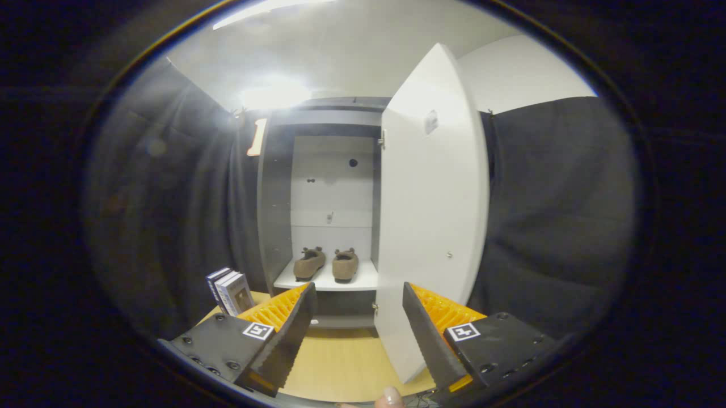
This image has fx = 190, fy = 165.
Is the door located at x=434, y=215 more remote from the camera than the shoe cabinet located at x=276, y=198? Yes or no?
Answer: no
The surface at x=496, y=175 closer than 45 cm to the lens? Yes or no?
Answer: no
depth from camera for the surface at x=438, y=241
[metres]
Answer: 0.232
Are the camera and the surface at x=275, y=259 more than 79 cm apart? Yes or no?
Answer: no
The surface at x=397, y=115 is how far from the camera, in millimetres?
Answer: 374
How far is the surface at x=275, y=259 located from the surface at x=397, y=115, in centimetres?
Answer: 59.1
